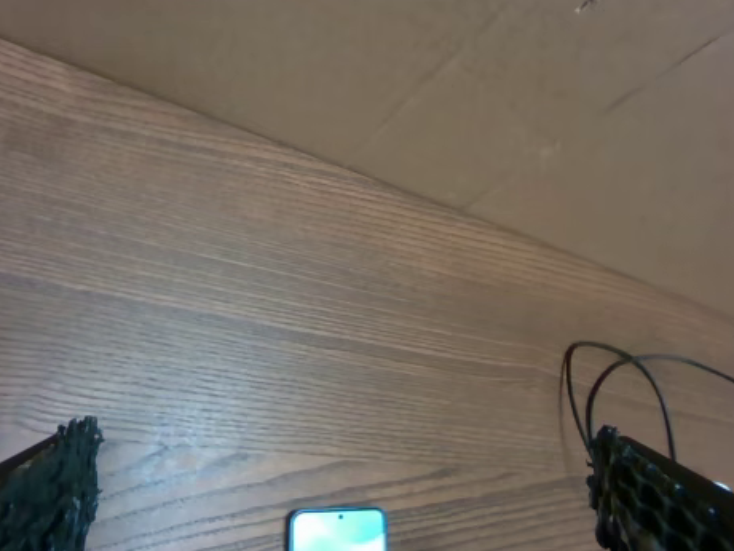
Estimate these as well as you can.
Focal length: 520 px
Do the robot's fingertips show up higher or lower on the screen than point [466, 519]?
higher
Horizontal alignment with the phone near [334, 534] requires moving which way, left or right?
left
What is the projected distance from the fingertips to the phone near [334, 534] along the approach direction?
roughly 167 mm
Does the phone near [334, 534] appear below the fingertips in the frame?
yes
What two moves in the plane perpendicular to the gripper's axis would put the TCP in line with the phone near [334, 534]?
11 mm to the left, 242 mm down
